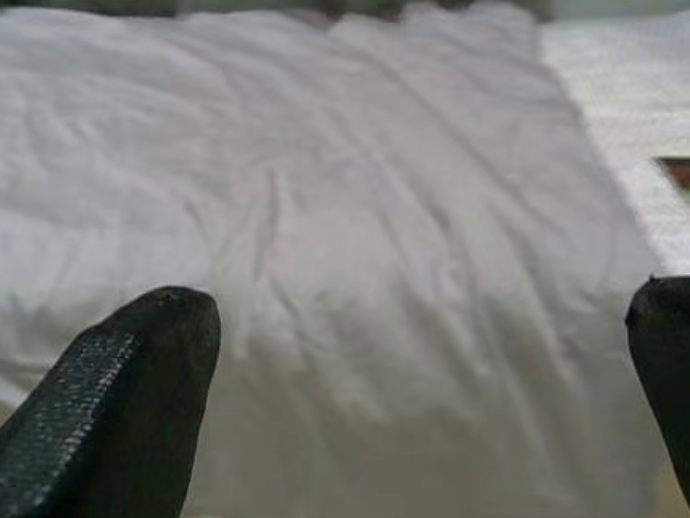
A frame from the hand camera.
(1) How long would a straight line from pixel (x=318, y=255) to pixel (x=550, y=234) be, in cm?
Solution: 22.7 centimetres
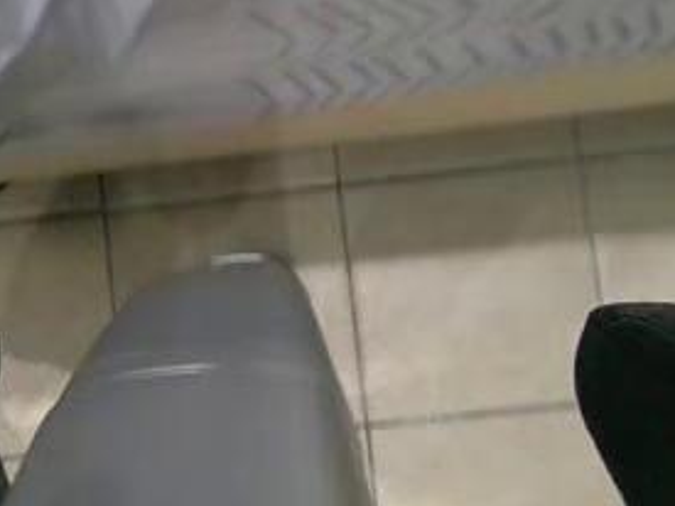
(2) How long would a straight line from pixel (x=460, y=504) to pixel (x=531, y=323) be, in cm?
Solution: 15.0 centimetres
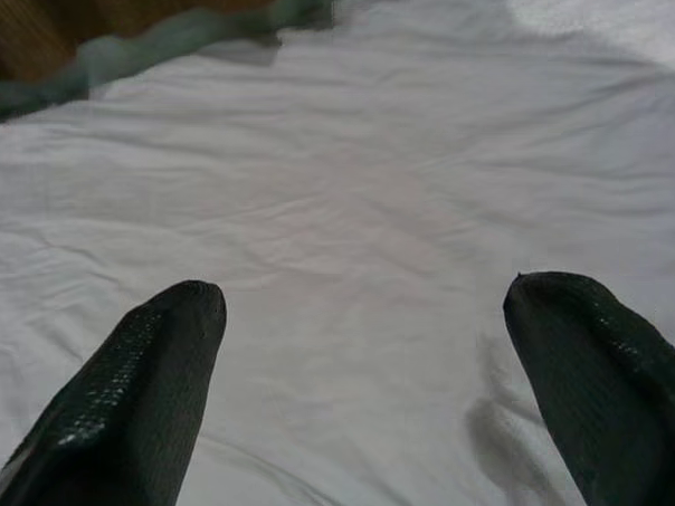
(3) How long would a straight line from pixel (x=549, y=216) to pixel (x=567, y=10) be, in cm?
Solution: 48.9 centimetres
